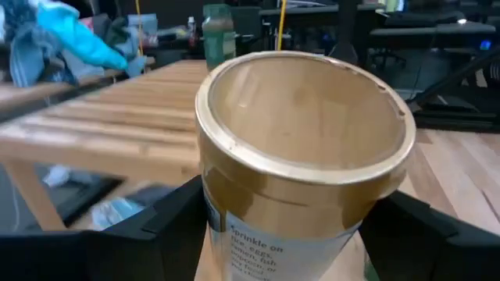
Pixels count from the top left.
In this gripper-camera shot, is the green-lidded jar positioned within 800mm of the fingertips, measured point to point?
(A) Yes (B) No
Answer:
(A) Yes
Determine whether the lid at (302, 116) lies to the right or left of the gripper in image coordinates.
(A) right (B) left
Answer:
(A) right
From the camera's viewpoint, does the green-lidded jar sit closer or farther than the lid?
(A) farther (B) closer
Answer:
(A) farther
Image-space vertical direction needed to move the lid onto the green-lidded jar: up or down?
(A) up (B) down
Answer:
(A) up
